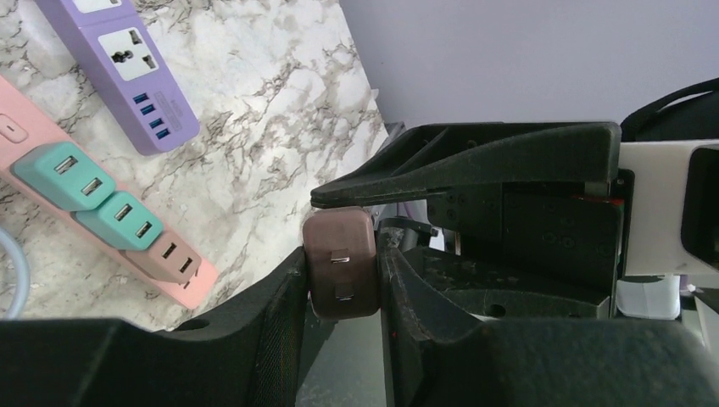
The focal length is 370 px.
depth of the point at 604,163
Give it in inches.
5.2 inches or so.
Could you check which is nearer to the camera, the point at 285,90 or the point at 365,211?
It looks like the point at 365,211 is nearer.
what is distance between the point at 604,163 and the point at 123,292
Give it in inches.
13.9 inches or so.
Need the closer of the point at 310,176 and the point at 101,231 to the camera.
Looks like the point at 101,231.
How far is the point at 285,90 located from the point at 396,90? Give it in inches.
Around 11.3 inches.
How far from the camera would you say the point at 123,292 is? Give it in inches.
Somewhere near 12.2 inches.
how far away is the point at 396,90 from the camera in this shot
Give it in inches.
27.4 inches, roughly.
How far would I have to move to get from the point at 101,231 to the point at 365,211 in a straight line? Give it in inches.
approx 8.2 inches
